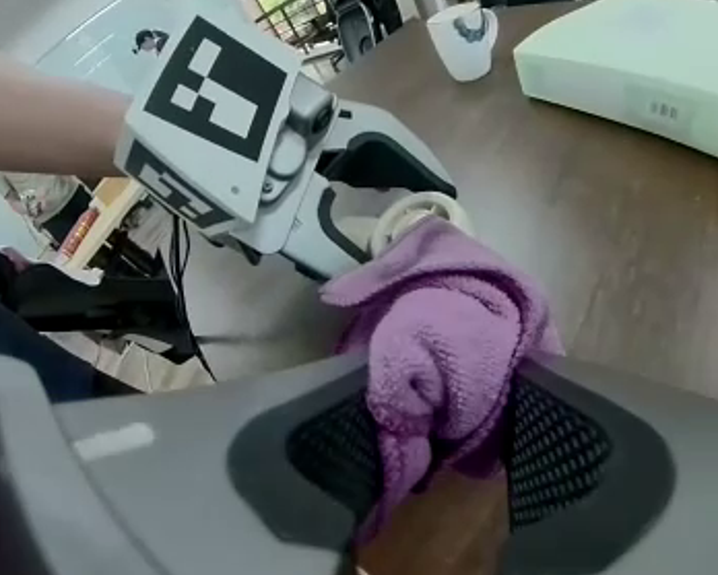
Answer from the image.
distance camera to the spot at <525, 184> = 9 inches.
depth at the spot at <211, 15> = 4 inches.
lens-to-spot at <285, 102> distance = 5 inches.
the spot at <252, 145> depth (from camera) = 5 inches.
measured depth of the spot at <696, 1> = 4 inches.
the spot at <438, 314>-the spot at <242, 170> closer to camera = The spot at <438, 314>.
